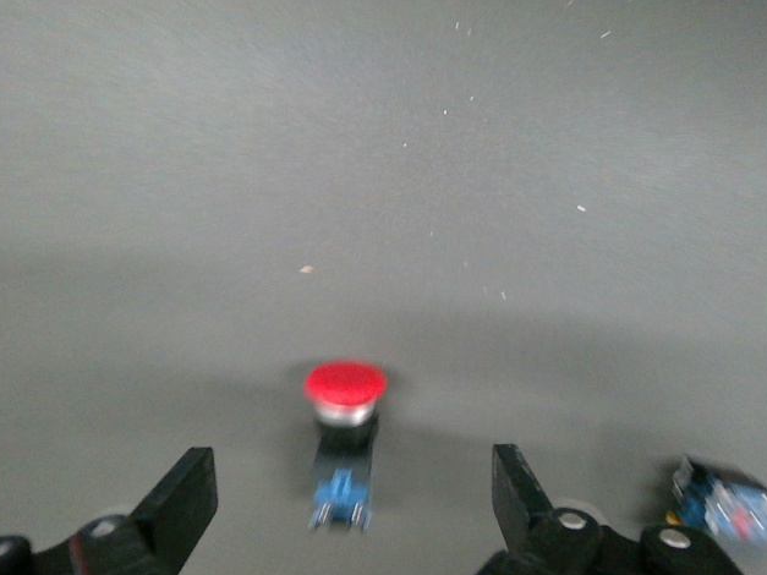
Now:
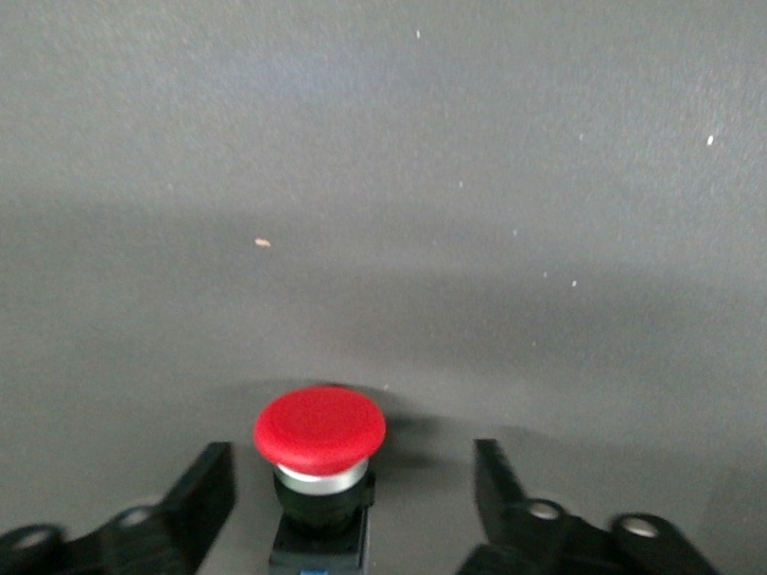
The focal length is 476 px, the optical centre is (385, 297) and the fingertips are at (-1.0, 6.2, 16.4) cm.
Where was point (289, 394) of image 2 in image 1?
[325, 363]
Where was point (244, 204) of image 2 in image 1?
[295, 245]
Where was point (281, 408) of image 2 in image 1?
[321, 370]
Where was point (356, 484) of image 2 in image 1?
[367, 418]
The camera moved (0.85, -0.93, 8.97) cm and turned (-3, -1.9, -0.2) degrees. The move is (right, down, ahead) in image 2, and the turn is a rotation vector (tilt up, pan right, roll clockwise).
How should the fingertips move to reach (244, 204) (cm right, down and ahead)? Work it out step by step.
Same point in image 1: (295, 245)
Lens distortion: small
Corrected for the turn = (295, 245) rotated by (3, 1.9, 0.2) degrees = (311, 220)
Shift in x = 311 - 244 = 67 px
Pixels from centre = 311 - 385 = -74 px
Depth = (focal length * move right - pixels from centre * move ahead) / shift = (476 * 0.85 - (-74) * 8.97) / 67 = (404.6 - (-663.78)) / 67 = 1068.38 / 67 = 15.9 cm
Right of the camera = (x - centre x) * depth / focal length = (244 - 385) * 15.9 / 476 = -4.7 cm
Down from the camera = (y - centre y) * depth / focal length = (204 - 297) * 15.9 / 476 = -3.1 cm
Offset = (right, down, depth) - fingertips = (-4.7, -3.1, 15.9) - (-1.0, 6.2, 16.4) = (-3.7, -9.3, -0.5) cm
Between the fingers? no
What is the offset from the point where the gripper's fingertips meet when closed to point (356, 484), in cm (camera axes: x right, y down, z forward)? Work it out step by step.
Same point in image 1: (367, 418)
Lens distortion: small
Corrected for the turn = (367, 418) rotated by (3, 1.9, 0.2) degrees = (383, 392)
Shift in y = 392 - 484 = -92 px
Pixels from centre = 392 - 297 = 95 px
Depth = (focal length * move down - pixels from centre * move ahead) / shift = (476 * (-0.93) - 95 * 8.97) / (-92) = (-442.68 - 852.15) / (-92) = -1294.83 / (-92) = 14.1 cm
Right of the camera = (x - centre x) * depth / focal length = (356 - 385) * 14.1 / 476 = -0.9 cm
Down from the camera = (y - centre y) * depth / focal length = (484 - 297) * 14.1 / 476 = 5.5 cm
Offset = (right, down, depth) - fingertips = (-0.9, 5.5, 14.1) - (-1.0, 6.2, 16.4) = (0.1, -0.7, -2.3) cm
Between the fingers? yes
